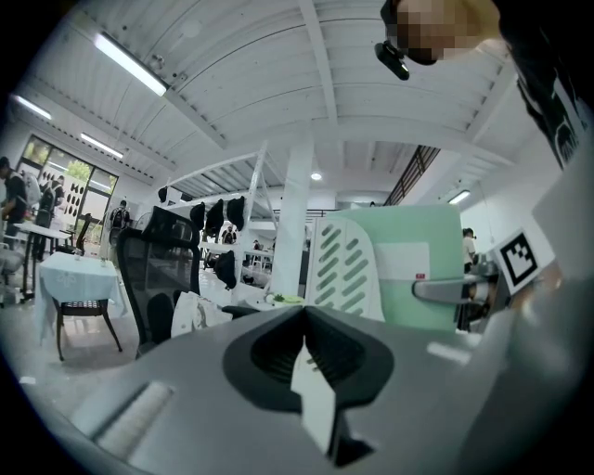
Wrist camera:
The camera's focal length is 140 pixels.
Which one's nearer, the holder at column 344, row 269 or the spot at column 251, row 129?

The holder at column 344, row 269

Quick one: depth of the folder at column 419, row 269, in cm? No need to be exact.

16 centimetres

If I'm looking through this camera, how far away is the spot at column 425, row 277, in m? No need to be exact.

0.15 metres

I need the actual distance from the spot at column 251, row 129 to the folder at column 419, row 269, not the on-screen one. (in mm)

2648 millimetres

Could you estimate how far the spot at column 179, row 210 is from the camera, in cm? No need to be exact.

147 centimetres

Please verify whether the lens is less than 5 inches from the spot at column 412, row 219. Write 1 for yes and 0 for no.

0

